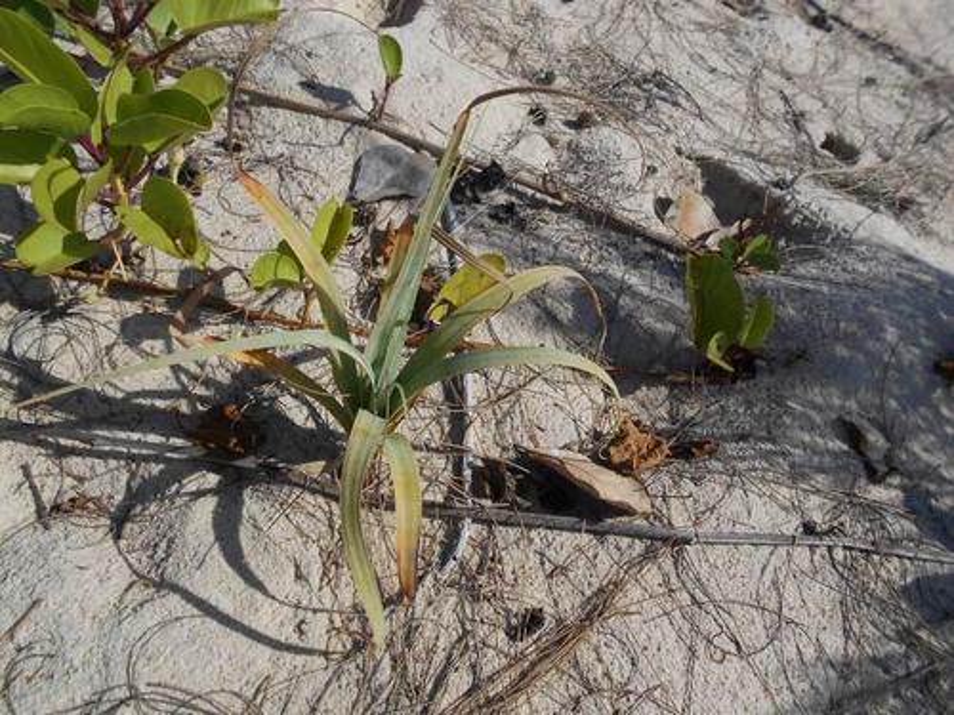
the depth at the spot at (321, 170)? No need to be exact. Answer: 921mm
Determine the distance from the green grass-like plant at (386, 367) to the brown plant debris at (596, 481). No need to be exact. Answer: 156mm
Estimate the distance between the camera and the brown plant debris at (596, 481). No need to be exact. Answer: 781mm
